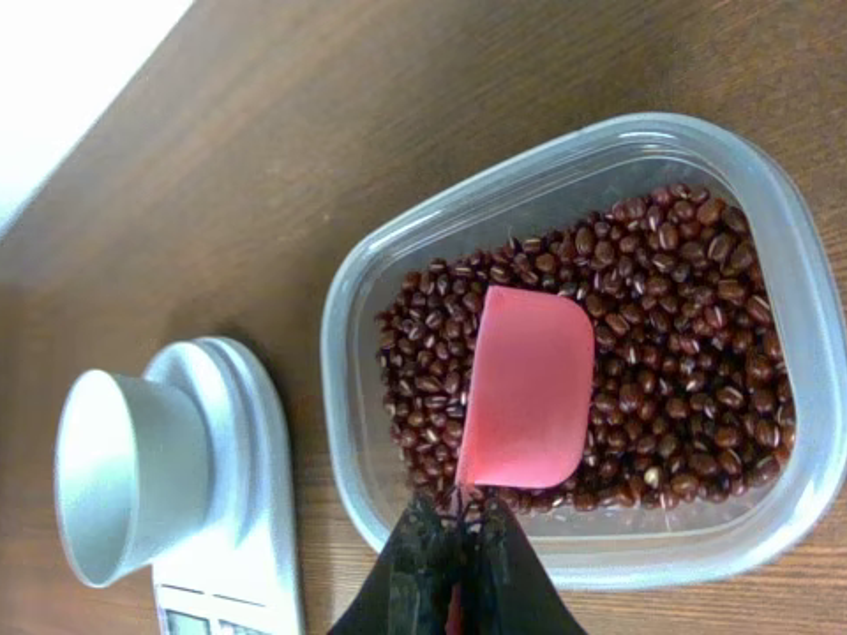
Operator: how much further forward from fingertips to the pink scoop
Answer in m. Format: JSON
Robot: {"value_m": 0.021}
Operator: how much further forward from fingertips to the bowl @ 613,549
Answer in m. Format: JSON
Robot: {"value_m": 0.036}
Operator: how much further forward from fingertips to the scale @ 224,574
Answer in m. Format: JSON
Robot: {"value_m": 0.176}
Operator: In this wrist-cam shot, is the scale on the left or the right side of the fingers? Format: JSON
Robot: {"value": "left"}
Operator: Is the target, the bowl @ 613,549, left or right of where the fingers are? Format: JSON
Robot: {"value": "right"}
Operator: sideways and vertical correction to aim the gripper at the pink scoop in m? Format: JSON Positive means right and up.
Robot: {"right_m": 0.012, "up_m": 0.016}
